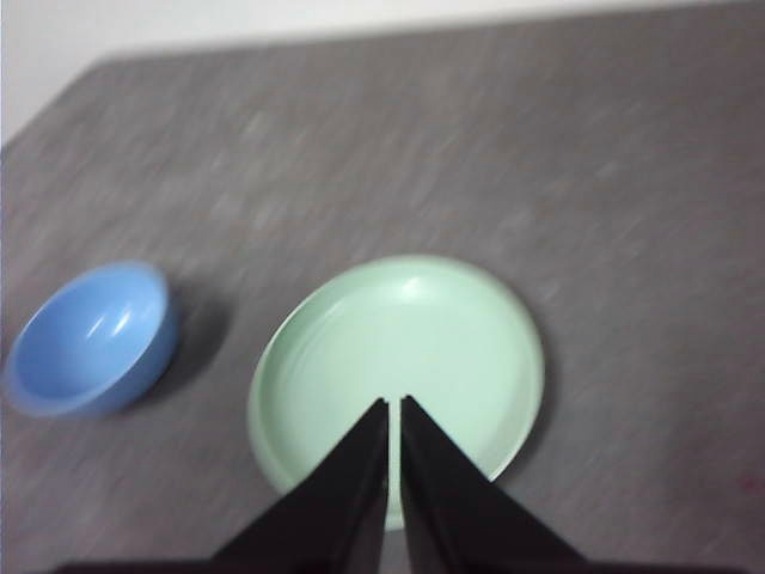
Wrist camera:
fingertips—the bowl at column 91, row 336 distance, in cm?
About 44.0 centimeters from the bowl at column 91, row 336.
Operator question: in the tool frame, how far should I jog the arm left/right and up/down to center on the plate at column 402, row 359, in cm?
Move the gripper 0.7 centimeters right and 12.3 centimeters down.
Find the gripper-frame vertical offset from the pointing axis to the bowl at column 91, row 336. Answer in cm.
The up/down offset of the bowl at column 91, row 336 from the tool axis, in the gripper frame, is 14.2 centimeters down.
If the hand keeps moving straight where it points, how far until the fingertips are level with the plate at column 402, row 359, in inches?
About 9.7 inches.
